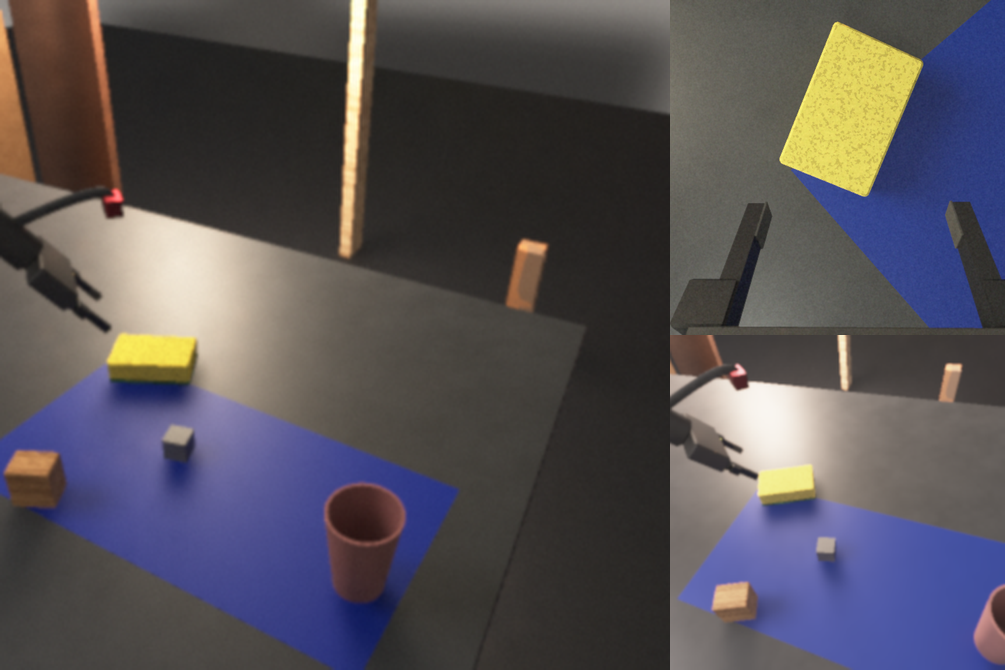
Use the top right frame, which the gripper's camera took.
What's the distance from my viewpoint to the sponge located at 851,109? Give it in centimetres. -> 20.3 cm
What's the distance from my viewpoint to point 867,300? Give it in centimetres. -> 25.0 cm
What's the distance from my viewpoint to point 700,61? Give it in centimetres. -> 23.3 cm
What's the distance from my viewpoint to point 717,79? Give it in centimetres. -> 23.4 cm
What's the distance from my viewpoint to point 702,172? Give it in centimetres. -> 24.0 cm
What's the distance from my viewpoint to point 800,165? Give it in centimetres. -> 20.6 cm
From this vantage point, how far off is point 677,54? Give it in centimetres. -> 23.2 cm
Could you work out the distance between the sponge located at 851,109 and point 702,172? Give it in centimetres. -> 14.0 cm
